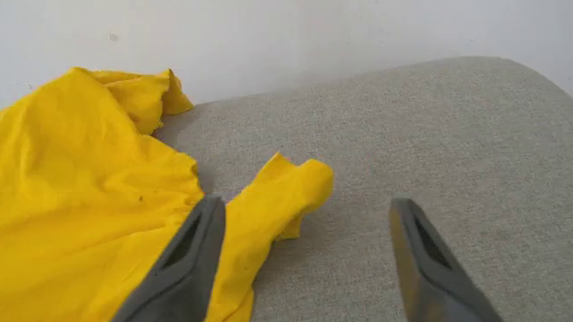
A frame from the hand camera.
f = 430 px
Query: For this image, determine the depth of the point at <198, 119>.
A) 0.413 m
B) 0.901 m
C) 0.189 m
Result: A)
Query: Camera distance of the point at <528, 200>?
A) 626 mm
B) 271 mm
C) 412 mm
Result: B)
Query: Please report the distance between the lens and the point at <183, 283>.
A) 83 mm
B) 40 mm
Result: A)
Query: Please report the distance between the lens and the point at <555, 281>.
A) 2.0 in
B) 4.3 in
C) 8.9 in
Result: C)
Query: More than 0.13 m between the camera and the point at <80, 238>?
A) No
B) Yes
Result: B)
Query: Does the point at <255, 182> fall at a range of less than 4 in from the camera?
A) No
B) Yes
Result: A)
